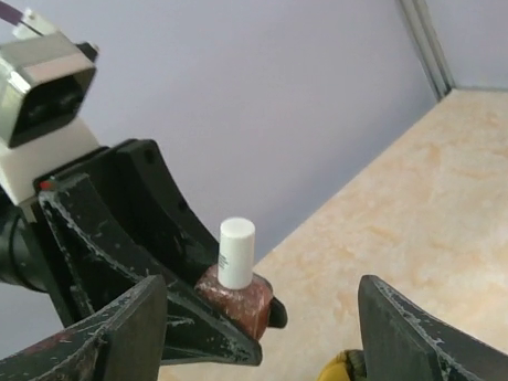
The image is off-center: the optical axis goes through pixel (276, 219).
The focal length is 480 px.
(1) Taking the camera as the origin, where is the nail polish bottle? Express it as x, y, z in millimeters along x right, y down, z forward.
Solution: (-21, 32, 225)
